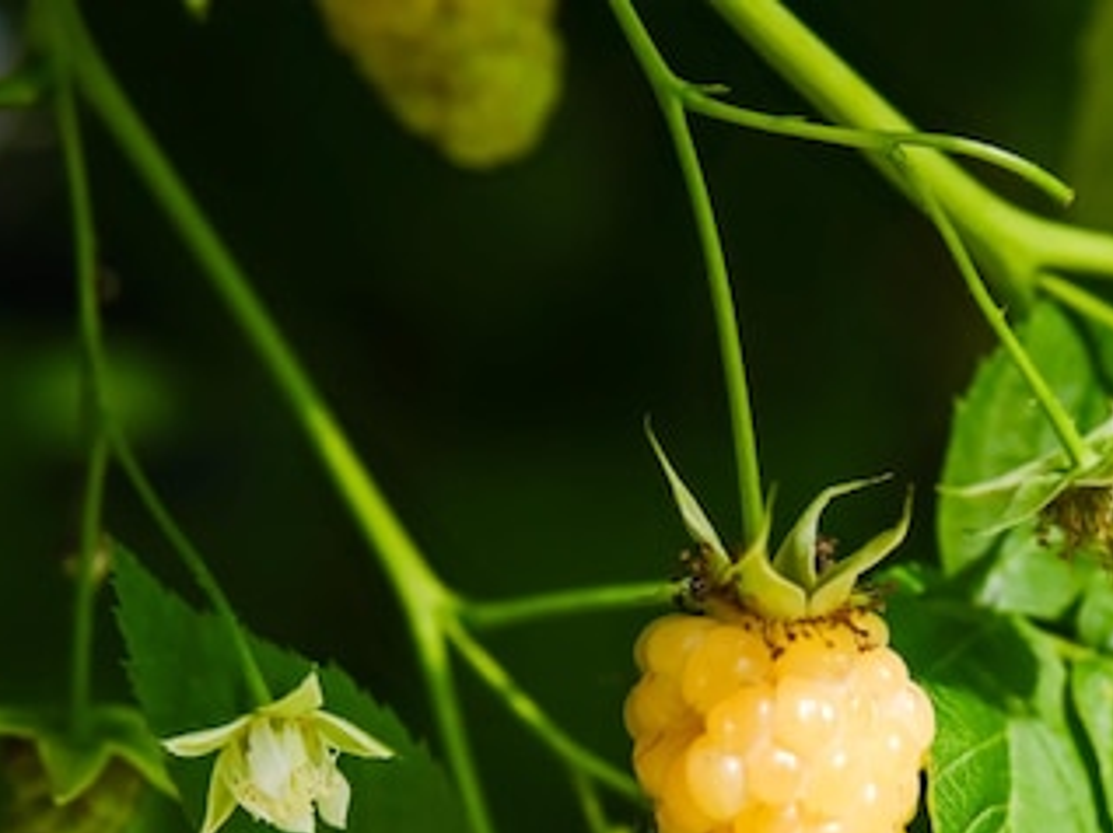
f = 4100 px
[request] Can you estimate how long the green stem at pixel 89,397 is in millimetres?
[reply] about 41 mm
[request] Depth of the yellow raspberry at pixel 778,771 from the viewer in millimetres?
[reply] about 236 mm
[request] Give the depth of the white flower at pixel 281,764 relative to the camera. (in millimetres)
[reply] about 240 mm
